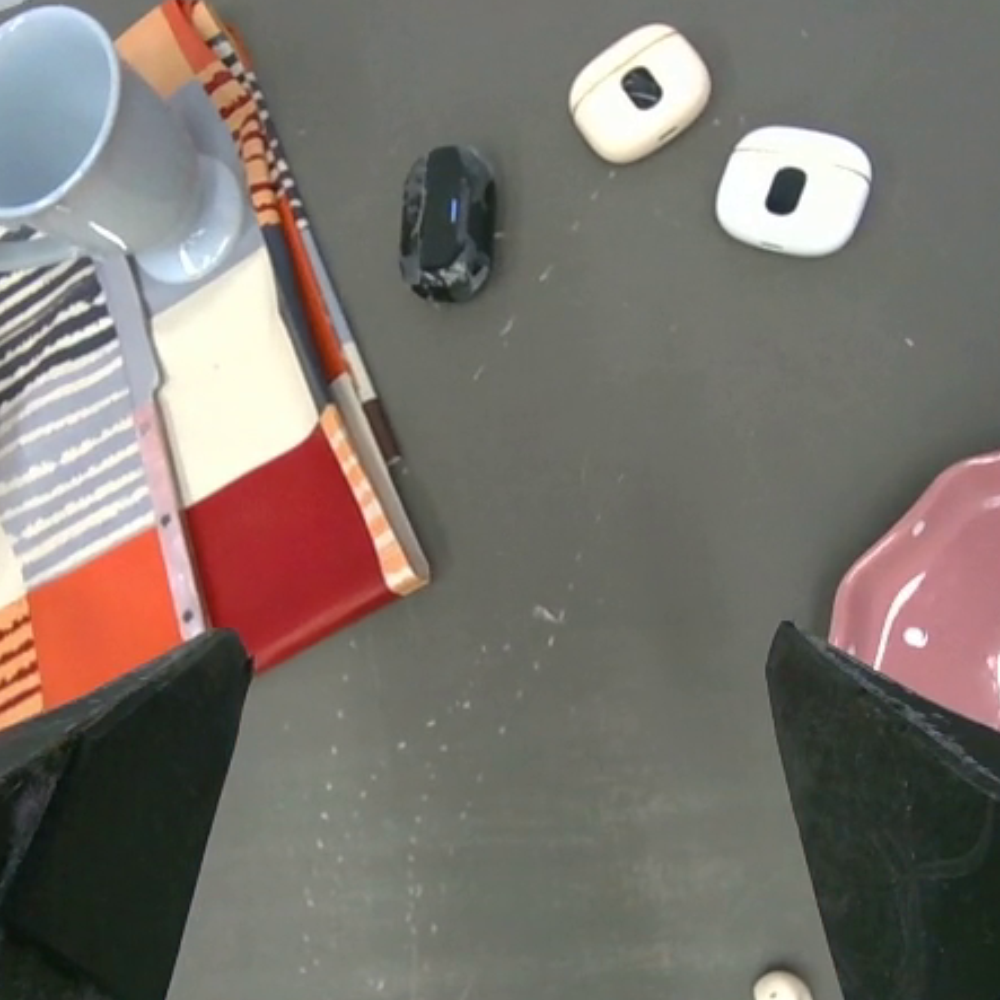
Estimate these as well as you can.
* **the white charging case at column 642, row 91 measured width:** 2 in
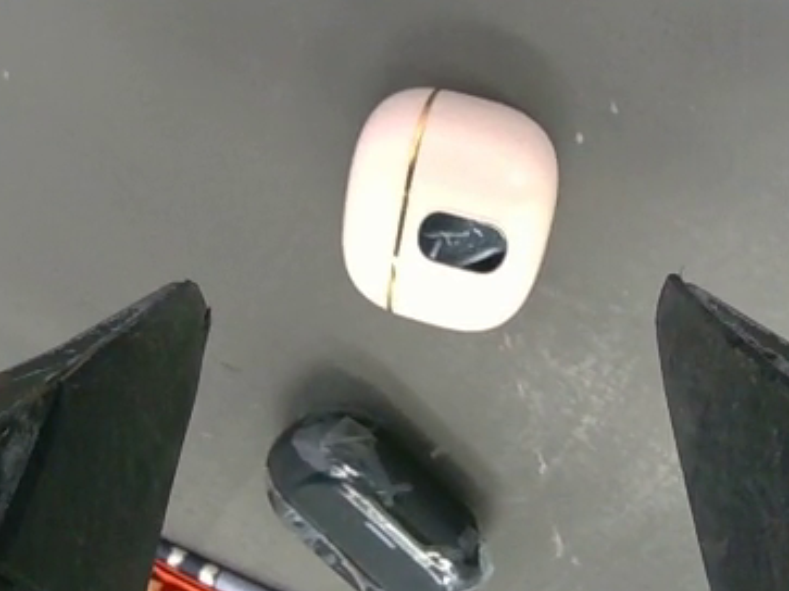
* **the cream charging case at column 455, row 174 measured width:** 2 in
